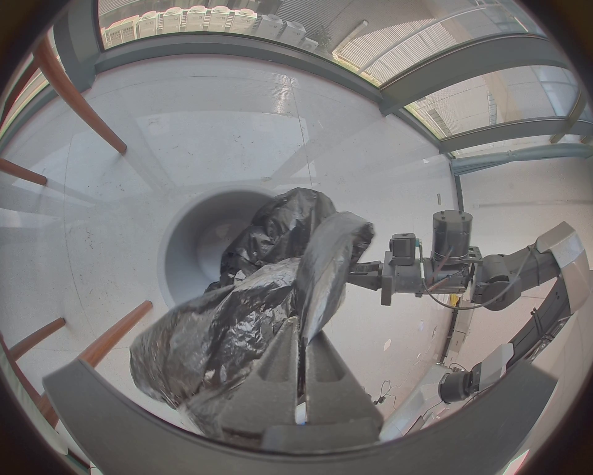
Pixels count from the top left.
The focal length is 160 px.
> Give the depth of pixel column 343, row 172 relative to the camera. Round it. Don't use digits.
twenty-four inches
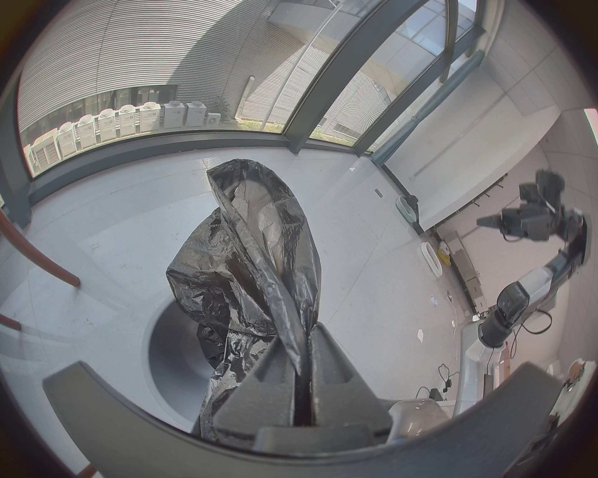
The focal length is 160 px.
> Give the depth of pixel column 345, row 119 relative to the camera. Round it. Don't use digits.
fifty-three inches
